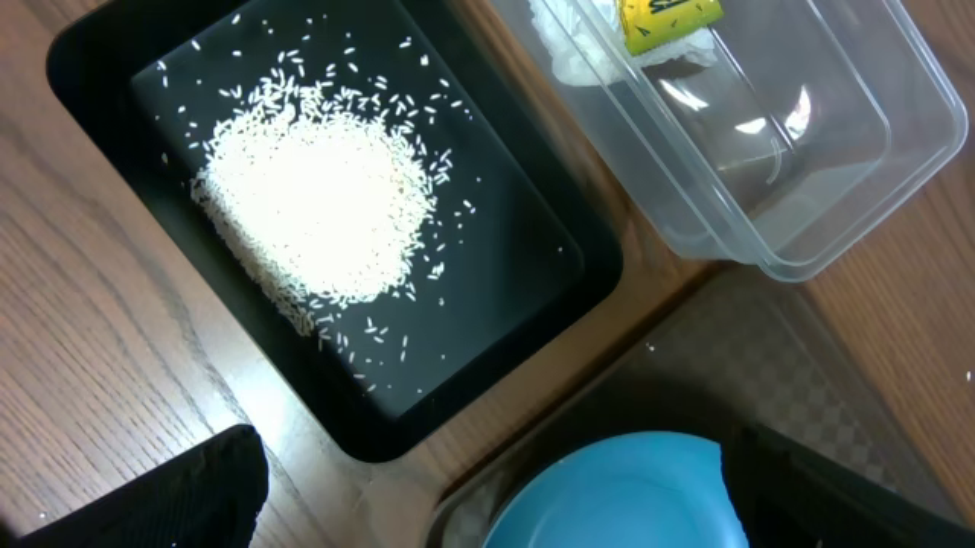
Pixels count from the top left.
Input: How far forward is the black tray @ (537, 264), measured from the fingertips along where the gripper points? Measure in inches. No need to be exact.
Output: around 8 in
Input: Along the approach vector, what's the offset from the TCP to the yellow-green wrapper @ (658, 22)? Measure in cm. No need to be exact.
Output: around 24 cm
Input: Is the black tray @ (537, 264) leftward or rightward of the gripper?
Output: right
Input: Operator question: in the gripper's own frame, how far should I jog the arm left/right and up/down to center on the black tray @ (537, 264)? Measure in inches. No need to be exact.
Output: right 1 in / down 2 in
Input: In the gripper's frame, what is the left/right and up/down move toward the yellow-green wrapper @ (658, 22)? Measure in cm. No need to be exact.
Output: right 9 cm / up 8 cm
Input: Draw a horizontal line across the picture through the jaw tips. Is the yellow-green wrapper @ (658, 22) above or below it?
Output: above
